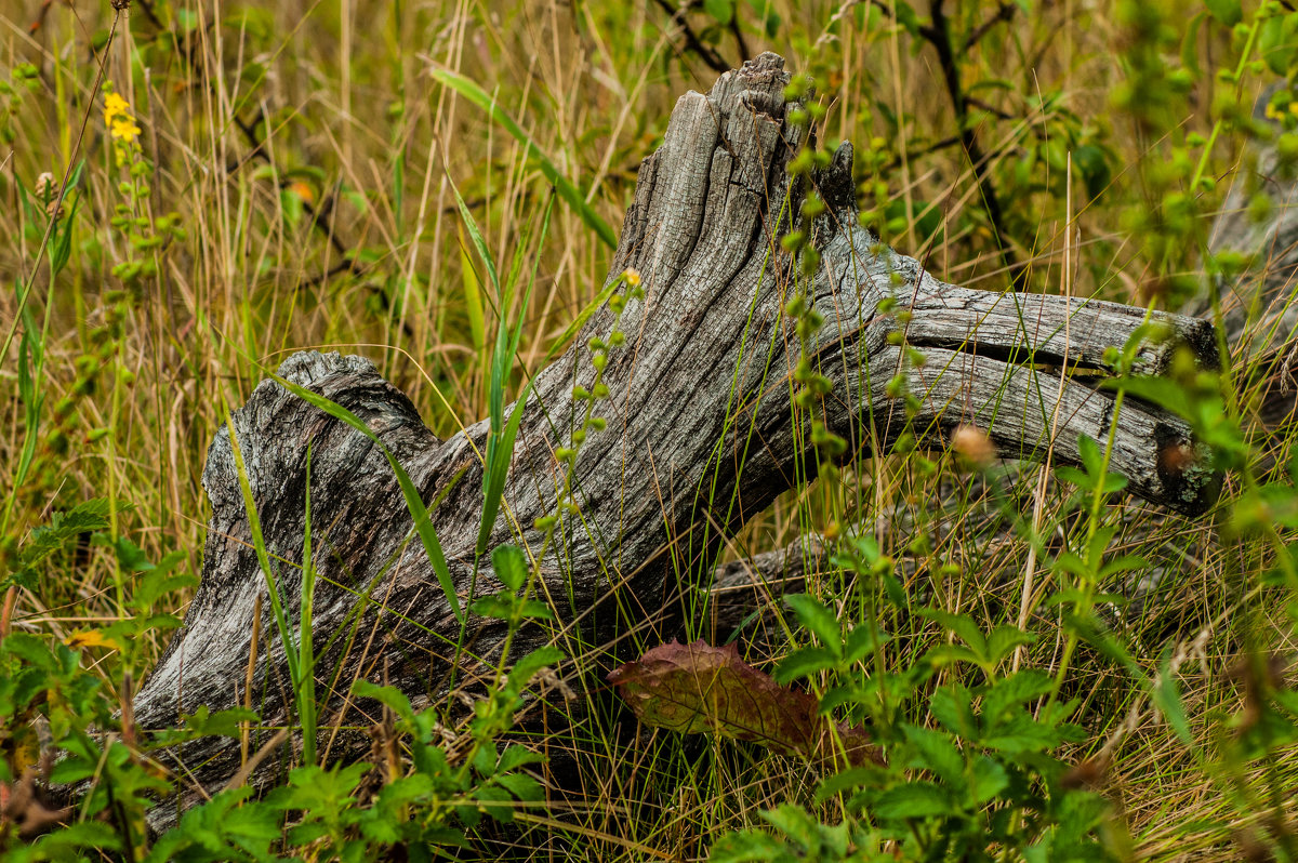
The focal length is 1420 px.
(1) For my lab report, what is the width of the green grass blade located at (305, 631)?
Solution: It's about 6 mm across.
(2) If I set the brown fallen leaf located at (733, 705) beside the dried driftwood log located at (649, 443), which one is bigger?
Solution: The dried driftwood log is physically larger.
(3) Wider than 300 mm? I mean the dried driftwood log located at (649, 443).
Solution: no
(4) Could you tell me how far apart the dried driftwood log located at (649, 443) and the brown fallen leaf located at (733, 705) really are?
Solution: Straight line: 134 mm.
